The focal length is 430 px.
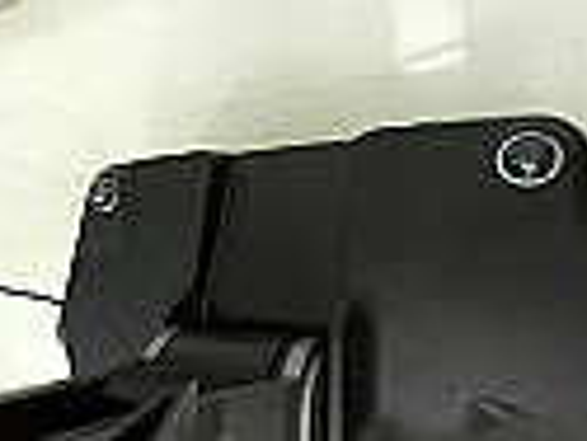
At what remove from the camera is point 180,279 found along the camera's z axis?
1.735 ft

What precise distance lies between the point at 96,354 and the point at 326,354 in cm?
34.0

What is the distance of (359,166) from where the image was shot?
47.4cm

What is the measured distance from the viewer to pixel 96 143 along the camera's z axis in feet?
3.366

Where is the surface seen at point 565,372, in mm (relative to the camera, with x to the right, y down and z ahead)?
(234, 132, 377)

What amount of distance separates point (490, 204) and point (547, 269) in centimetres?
7.6

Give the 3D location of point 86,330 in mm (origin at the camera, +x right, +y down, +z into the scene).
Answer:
(-285, 153, 571)

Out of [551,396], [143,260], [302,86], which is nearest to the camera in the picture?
[551,396]

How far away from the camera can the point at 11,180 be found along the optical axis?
112.8 centimetres

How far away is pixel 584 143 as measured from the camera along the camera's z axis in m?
0.407

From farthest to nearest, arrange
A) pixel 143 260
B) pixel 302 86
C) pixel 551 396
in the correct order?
pixel 302 86 > pixel 143 260 > pixel 551 396

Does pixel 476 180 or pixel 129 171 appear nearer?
pixel 476 180

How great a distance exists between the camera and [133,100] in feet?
3.283

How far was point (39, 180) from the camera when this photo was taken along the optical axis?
108.2cm

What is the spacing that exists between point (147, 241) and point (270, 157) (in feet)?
0.669

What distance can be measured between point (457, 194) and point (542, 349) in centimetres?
15.8

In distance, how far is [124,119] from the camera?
3.288 feet

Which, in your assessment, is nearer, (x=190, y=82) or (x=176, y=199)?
(x=176, y=199)

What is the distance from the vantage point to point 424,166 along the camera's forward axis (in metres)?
0.450

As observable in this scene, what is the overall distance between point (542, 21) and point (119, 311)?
786 millimetres

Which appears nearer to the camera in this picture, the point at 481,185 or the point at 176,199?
the point at 481,185

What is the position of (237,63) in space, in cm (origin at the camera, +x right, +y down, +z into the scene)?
(-12.2, -34.0, 90.9)

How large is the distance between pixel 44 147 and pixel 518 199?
112.5cm
